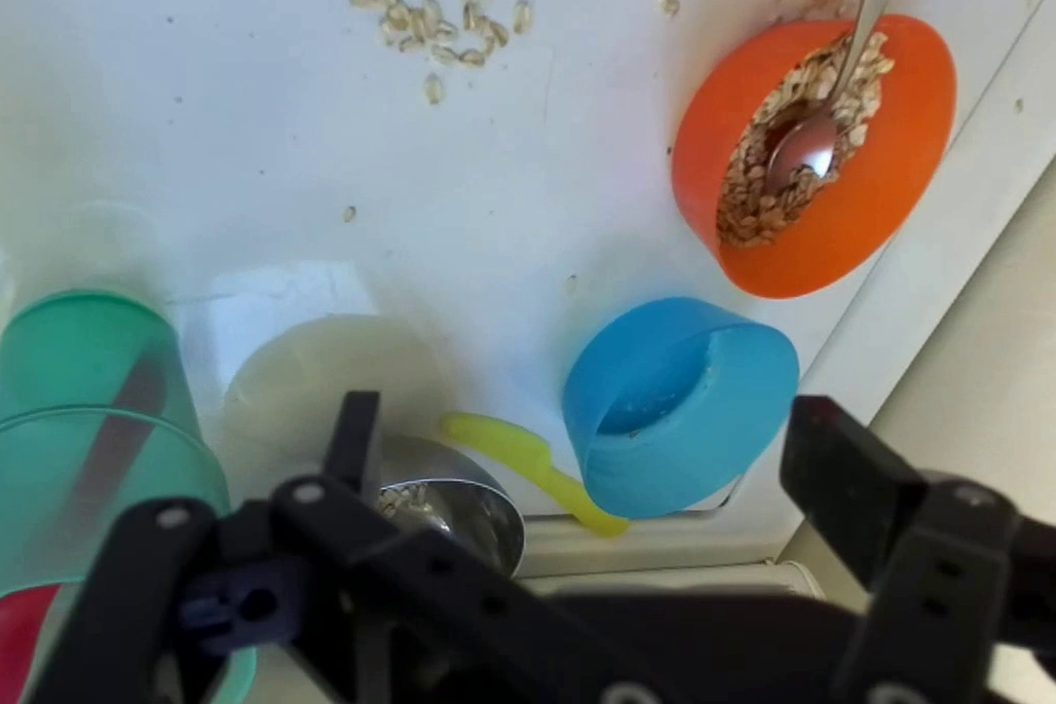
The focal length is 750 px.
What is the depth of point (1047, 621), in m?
0.113
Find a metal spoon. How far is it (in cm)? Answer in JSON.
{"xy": [804, 147], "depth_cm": 33.7}
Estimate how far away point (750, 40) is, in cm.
30.4
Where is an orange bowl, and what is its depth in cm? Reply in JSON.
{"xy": [855, 214], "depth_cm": 34.5}
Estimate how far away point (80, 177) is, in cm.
25.2
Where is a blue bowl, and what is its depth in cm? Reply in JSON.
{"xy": [681, 386], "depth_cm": 41.2}
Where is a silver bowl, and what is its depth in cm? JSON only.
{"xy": [485, 520], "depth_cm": 34.9}
